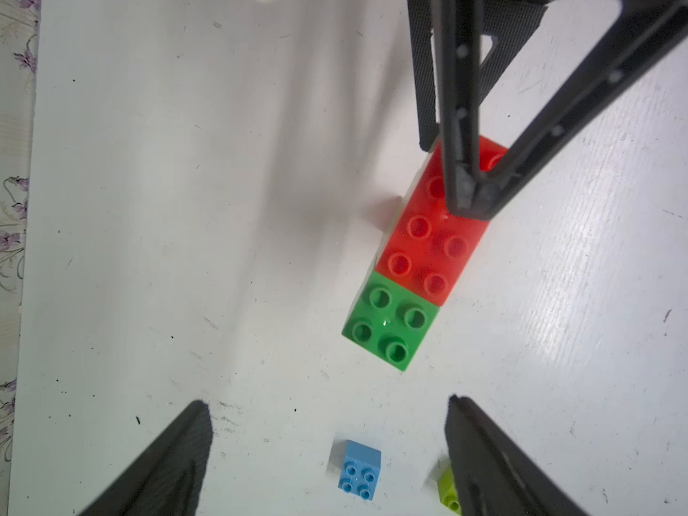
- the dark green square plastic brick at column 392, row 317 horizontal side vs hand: Right
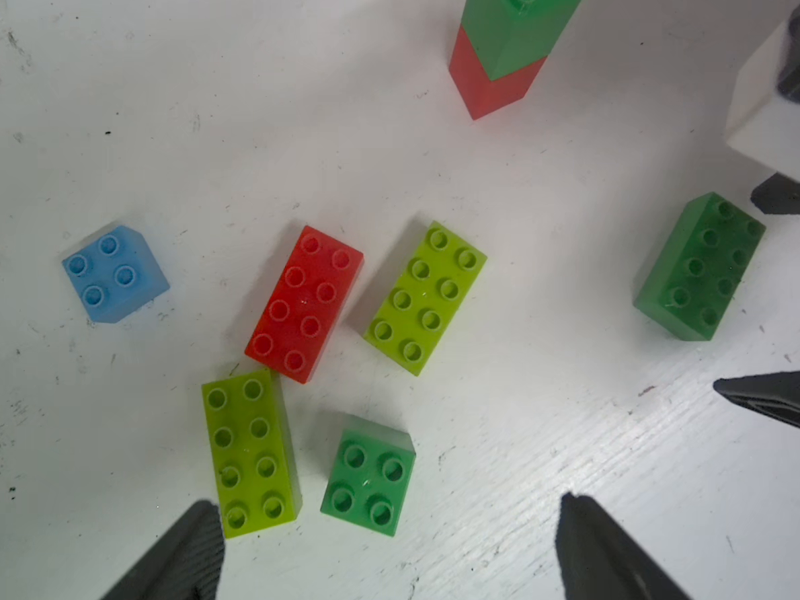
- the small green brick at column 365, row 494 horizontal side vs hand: Left
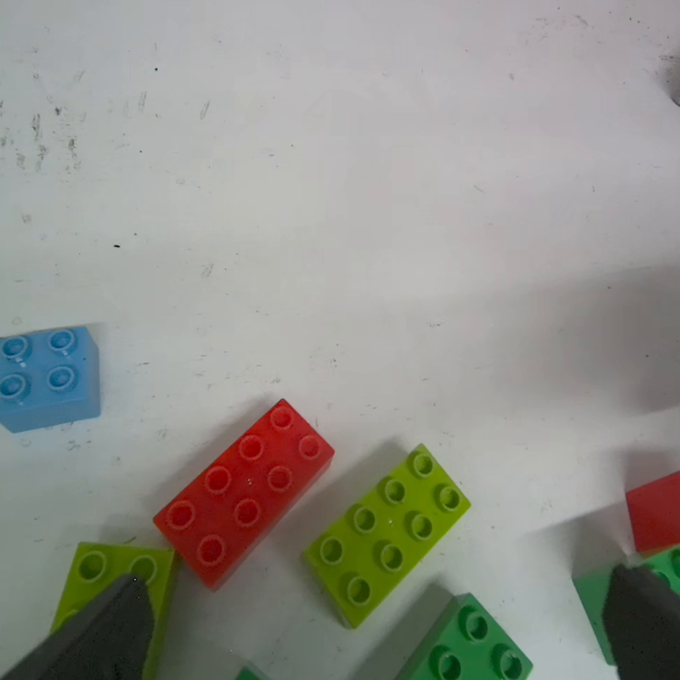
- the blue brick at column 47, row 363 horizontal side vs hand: Left
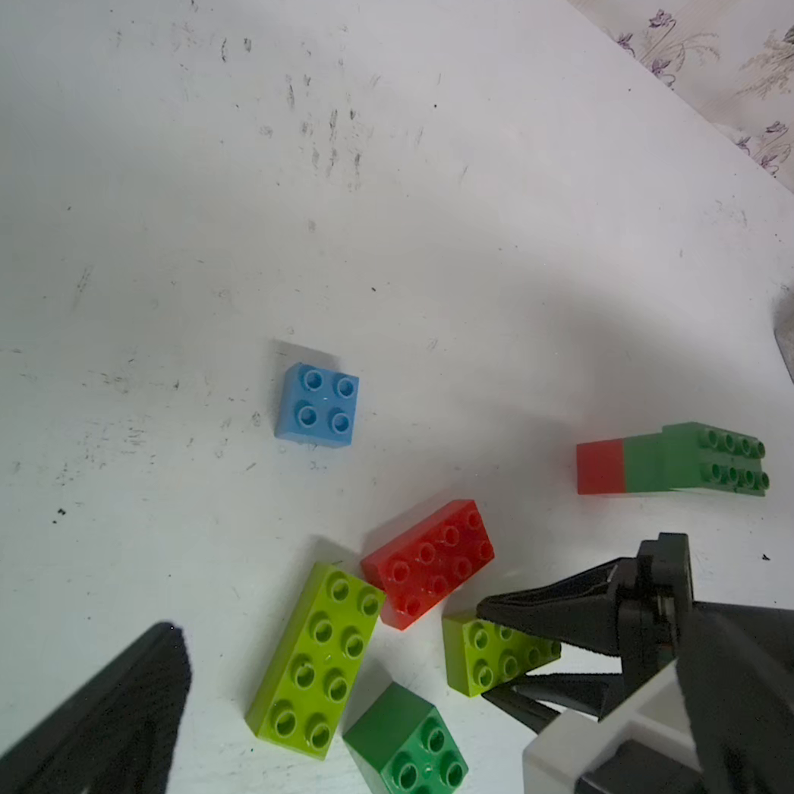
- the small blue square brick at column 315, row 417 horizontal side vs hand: Left
